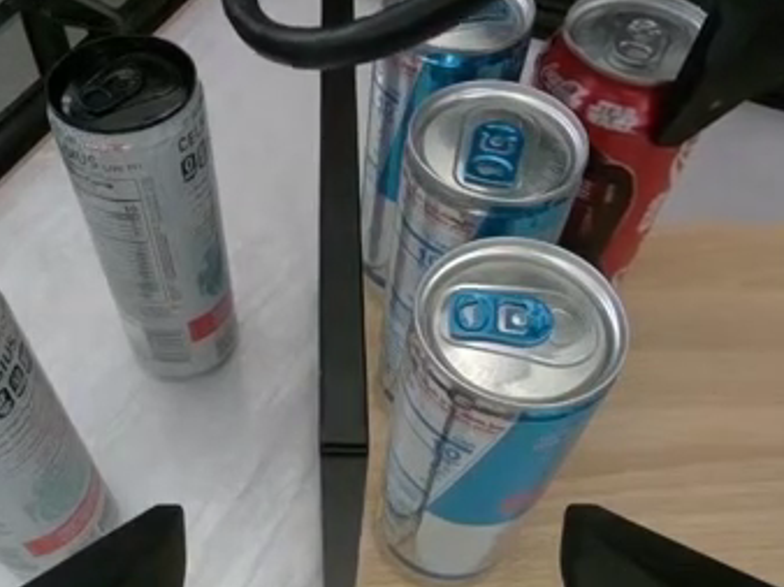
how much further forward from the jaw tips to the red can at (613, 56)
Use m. 0.178m
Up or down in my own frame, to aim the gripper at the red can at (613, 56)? up
